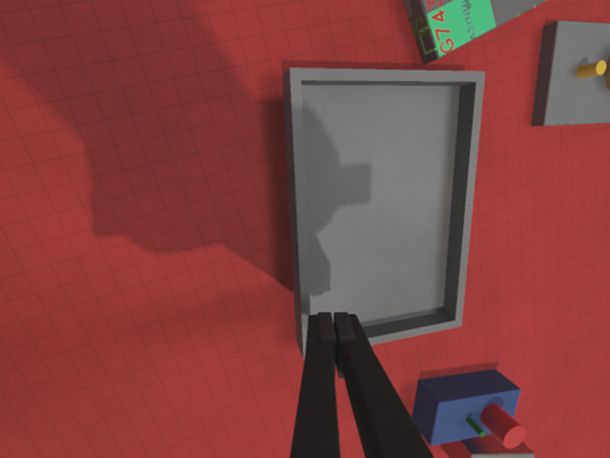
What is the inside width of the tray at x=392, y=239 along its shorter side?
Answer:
9.6 cm
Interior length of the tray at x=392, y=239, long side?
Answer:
14.2 cm
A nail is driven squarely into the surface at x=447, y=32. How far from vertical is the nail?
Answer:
0°
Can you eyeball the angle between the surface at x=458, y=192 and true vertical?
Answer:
0°
